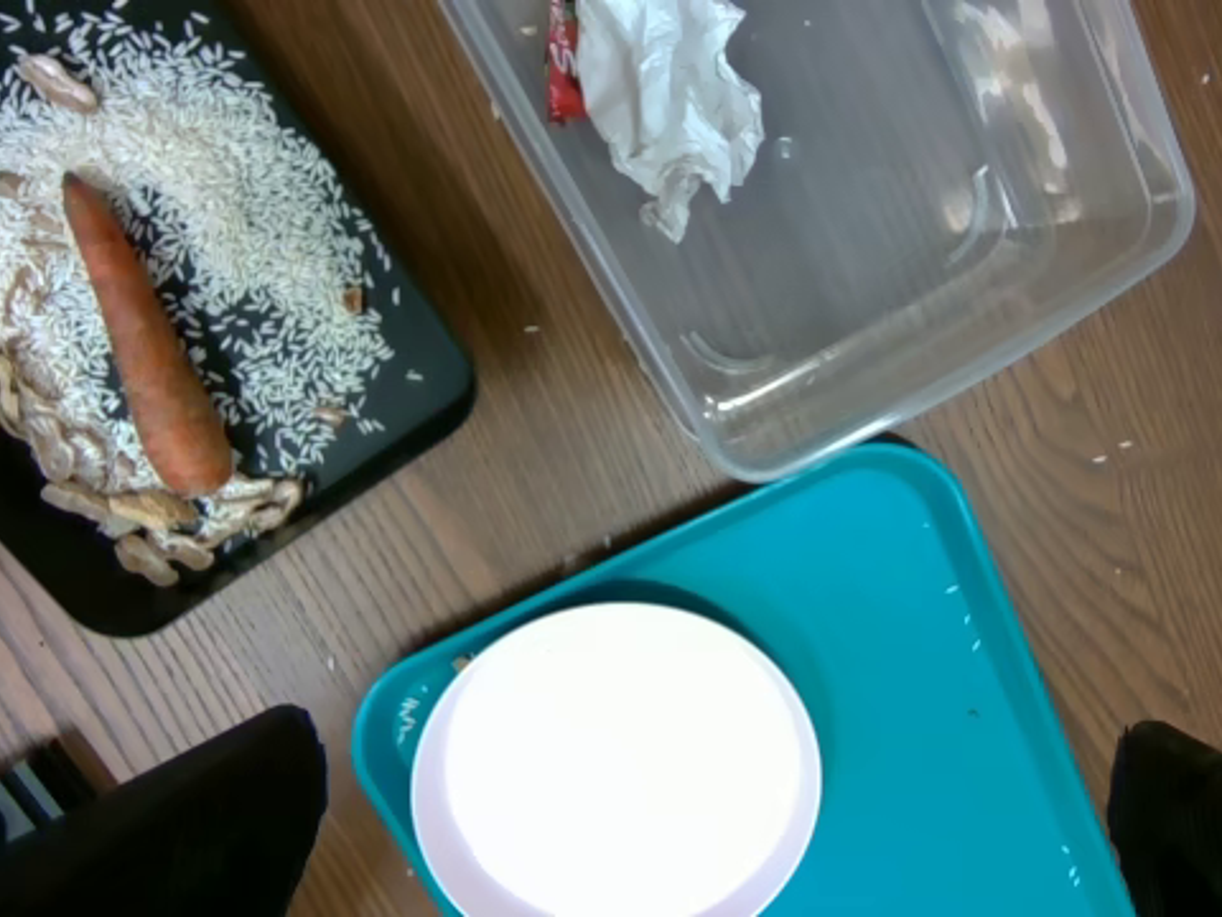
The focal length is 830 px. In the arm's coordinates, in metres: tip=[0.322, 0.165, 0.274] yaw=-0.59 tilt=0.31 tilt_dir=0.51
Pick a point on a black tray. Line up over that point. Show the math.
Black tray: at (115, 602)
Where the gripper would land: (626, 426)
Offset right in the picture ≈ -0.211 m
Offset up in the picture ≈ -0.070 m
Picture right, in the arm's axes = (cos(yaw), sin(yaw)) = (cos(-0.59), sin(-0.59)) = (0.831, -0.556)
Picture up, in the arm's axes = (-sin(yaw), cos(yaw)) = (0.556, 0.831)
Move = offset right · picture right + offset up · picture up = -0.211 · (0.831, -0.556) + (-0.070) · (0.556, 0.831) = (-0.214, 0.059) m
Target = tip + move = (0.322, 0.165) + (-0.214, 0.059) = (0.108, 0.224) m
Distance to move = √((-0.214)² + 0.059²) = 0.222 m
Lined up before the move (within 0.02 m)? 0.222 ≥ 0.02, so no
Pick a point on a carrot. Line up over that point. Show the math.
Carrot: at (171, 408)
Where the gripper would land: (626, 426)
Offset right in the picture ≈ -0.174 m
Offset up in the picture ≈ 0.011 m
Picture right, in the arm's axes = (cos(yaw), sin(yaw)) = (cos(-0.59), sin(-0.59)) = (0.831, -0.556)
Picture up, in the arm's axes = (-sin(yaw), cos(yaw)) = (0.556, 0.831)
Move = offset right · picture right + offset up · picture up = -0.174 · (0.831, -0.556) + 0.011 · (0.556, 0.831) = (-0.138, 0.106) m
Target = tip + move = (0.322, 0.165) + (-0.138, 0.106) = (0.184, 0.271) m
Distance to move = √((-0.138)² + 0.106²) = 0.174 m
Lined up before the move (within 0.02 m)? 0.174 ≥ 0.02, so no
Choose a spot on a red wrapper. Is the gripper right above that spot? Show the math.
Red wrapper: at (568, 110)
Where the gripper would land: (626, 426)
Offset right in the picture ≈ -0.022 m
Offset up in the picture ≈ 0.127 m
Picture right, in the arm's axes = (cos(yaw), sin(yaw)) = (cos(-0.59), sin(-0.59)) = (0.831, -0.556)
Picture up, in the arm's axes = (-sin(yaw), cos(yaw)) = (0.556, 0.831)
Move = offset right · picture right + offset up · picture up = -0.022 · (0.831, -0.556) + 0.127 · (0.556, 0.831) = (0.052, 0.118) m
Target = tip + move = (0.322, 0.165) + (0.052, 0.118) = (0.374, 0.283) m
Distance to move = √(0.052² + 0.118²) = 0.129 m
Lined up (within 0.02 m)? 0.129 ≥ 0.02, so no
